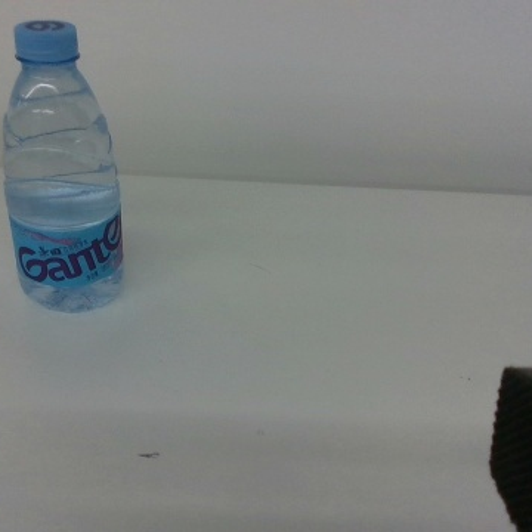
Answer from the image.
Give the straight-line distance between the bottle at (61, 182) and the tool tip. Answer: 27.4cm
